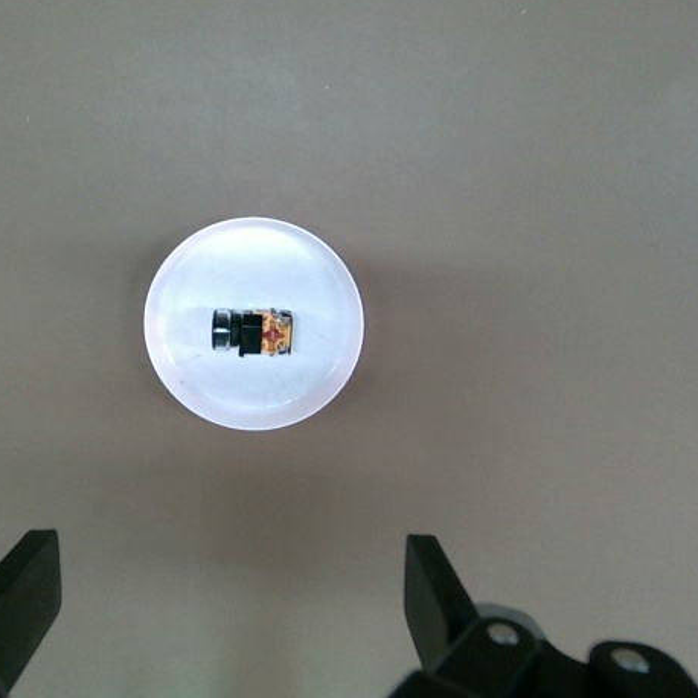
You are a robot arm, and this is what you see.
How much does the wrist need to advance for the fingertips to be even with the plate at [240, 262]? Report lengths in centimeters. 34.3 cm.
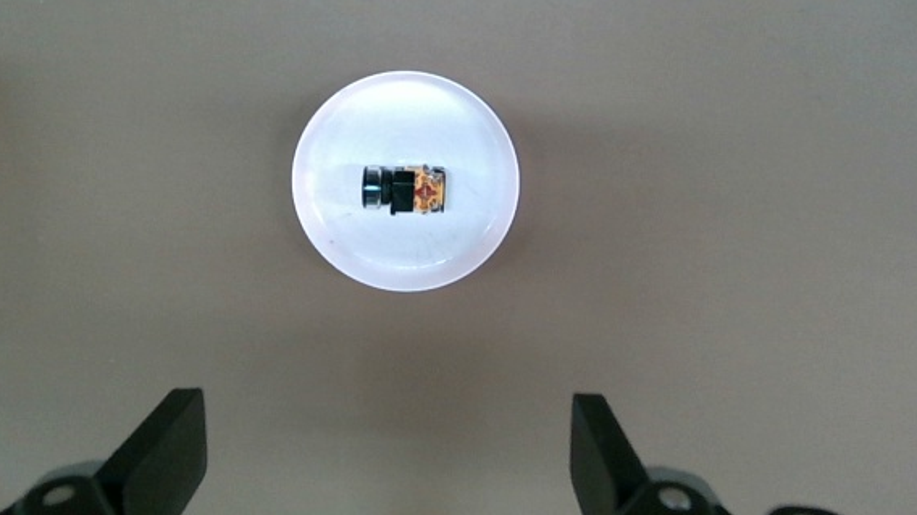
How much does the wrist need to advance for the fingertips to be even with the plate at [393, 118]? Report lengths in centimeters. 35.6 cm.
